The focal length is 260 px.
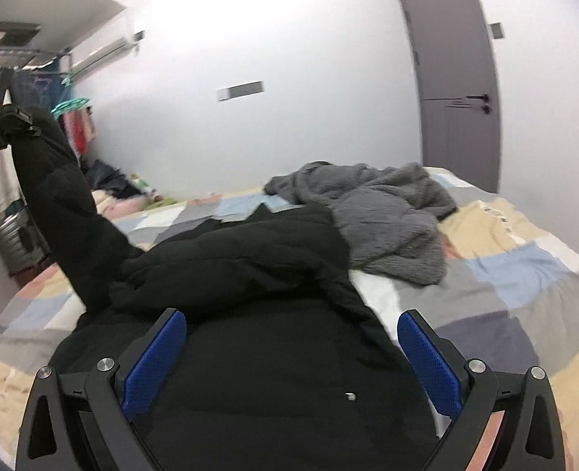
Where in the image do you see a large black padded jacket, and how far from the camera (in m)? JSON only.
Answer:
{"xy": [257, 276], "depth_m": 0.329}

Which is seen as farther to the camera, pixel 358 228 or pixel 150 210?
pixel 150 210

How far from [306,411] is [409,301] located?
0.236 m

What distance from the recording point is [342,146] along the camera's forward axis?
1.795 m

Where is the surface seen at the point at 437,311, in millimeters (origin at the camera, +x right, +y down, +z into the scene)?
(213, 109, 310)

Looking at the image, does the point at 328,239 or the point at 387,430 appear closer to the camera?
the point at 387,430

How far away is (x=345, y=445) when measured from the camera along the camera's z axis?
0.495 feet

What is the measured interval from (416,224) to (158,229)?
2.575 ft

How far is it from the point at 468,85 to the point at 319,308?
152.6 cm

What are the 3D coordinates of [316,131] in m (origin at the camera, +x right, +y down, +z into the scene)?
(0.198, -0.758, 1.746)

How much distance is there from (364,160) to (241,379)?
6.151 feet

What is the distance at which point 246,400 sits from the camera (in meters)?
0.203

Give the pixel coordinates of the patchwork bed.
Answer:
(518, 276)

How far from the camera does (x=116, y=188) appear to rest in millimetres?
1626

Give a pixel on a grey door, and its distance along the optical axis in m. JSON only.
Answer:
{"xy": [452, 76], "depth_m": 1.110}

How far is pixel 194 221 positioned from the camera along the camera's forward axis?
31.93 inches

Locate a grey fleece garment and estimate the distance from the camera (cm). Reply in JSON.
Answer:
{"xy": [382, 218], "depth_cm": 44.3}

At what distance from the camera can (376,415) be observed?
0.173 metres

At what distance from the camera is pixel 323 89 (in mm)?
1606

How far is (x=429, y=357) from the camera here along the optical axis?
76 mm

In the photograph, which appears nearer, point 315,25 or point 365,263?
point 365,263
